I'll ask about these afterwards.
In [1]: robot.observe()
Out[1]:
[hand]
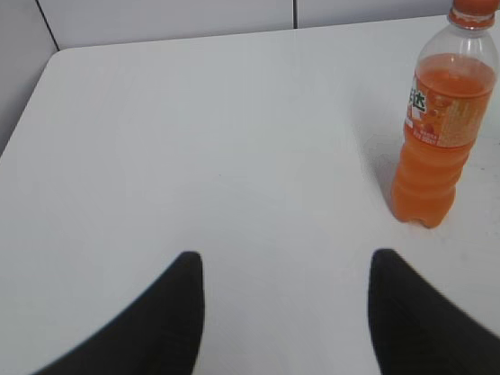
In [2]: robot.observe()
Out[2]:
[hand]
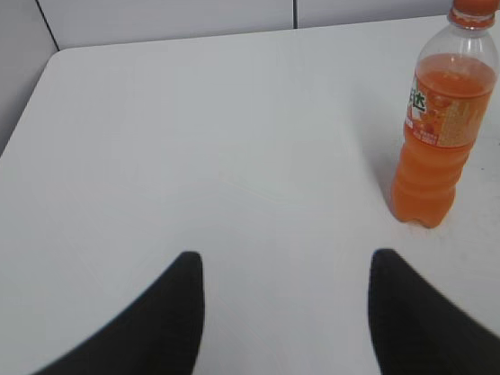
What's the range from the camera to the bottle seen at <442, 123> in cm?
34.8 centimeters
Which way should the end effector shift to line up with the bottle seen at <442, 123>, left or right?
right
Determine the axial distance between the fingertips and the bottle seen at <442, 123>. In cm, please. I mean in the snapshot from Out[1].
23.5 centimeters
